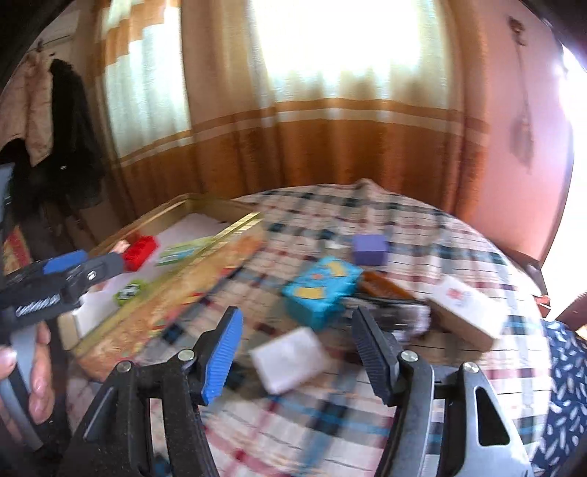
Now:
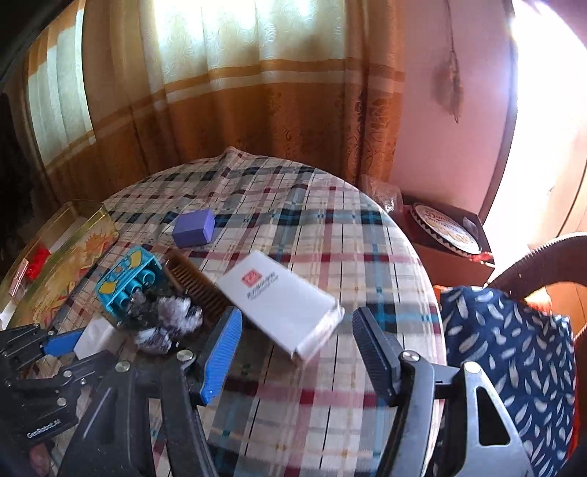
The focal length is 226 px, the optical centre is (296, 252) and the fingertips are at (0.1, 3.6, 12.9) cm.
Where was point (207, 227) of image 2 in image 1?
[385, 250]
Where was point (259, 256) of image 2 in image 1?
[451, 279]
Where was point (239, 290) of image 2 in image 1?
[448, 301]
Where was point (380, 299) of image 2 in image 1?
[515, 314]
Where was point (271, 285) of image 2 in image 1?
[471, 299]
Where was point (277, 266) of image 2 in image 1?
[467, 287]
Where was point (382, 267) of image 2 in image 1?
[511, 293]
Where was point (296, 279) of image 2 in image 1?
[484, 296]
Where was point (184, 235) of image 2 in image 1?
[365, 254]
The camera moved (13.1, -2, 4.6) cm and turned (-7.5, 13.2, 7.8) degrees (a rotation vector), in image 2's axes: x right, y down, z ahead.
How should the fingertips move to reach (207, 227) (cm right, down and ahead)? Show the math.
Same point in image 1: (385, 250)
Lens distortion: too large to triangulate
Estimated depth ≈ 21.4 cm
Right of the camera ≈ -8.9 cm
Down from the camera ≈ -2.6 cm
Offset = (right, down, depth) - fingertips = (-8.9, -2.6, 21.4) - (0.1, 3.6, 12.9) = (-9.0, -6.2, 8.5) cm
Is that point where the fingertips would close? no
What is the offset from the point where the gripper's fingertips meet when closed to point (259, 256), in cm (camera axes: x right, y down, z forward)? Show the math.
Same point in image 1: (451, 279)
Lens distortion: too large to triangulate
Estimated depth ≈ 15.9 cm
Right of the camera = (x - centre x) × depth / focal length = (259 - 296) × 15.9 / 226 = -2.6 cm
Down from the camera = (y - centre y) × depth / focal length = (256 - 252) × 15.9 / 226 = 0.3 cm
Offset = (right, down, depth) - fingertips = (-2.6, 0.3, 15.9) - (0.1, 3.6, 12.9) = (-2.7, -3.3, 3.0) cm
Is that point where the fingertips would close? no
